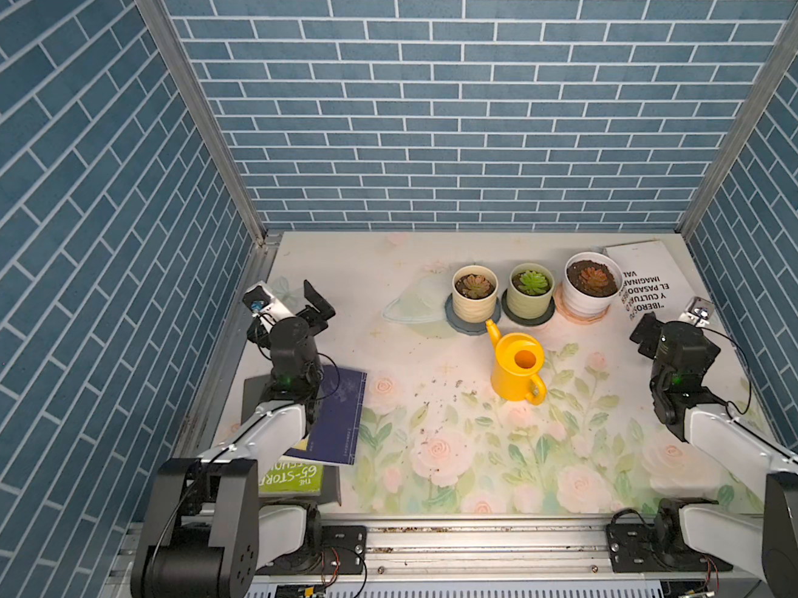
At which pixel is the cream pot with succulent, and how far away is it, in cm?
(475, 284), 101.0 cm
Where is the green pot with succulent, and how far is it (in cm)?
(531, 285), 101.3 cm
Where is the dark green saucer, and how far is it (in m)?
(506, 310), 1.054 m
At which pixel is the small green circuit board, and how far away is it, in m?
(292, 595), 0.728 m
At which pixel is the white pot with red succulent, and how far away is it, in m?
(593, 283), 0.997 m
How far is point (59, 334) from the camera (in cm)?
63.5
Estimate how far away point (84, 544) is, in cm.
67.7
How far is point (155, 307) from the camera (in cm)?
84.1
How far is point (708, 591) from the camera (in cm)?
71.1
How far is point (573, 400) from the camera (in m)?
0.927
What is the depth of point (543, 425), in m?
0.895
